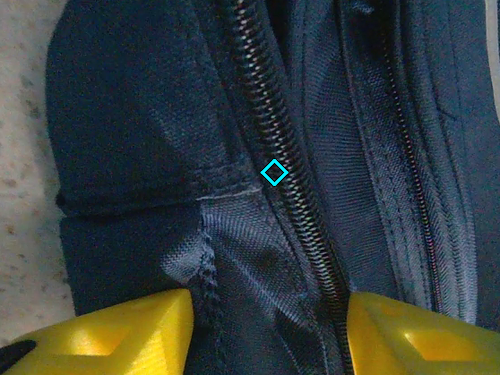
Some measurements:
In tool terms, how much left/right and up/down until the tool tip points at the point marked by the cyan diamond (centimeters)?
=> 0.1cm to the right and 3.7cm up should do it.
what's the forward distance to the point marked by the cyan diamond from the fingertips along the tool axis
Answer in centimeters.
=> Close to 0.7cm.
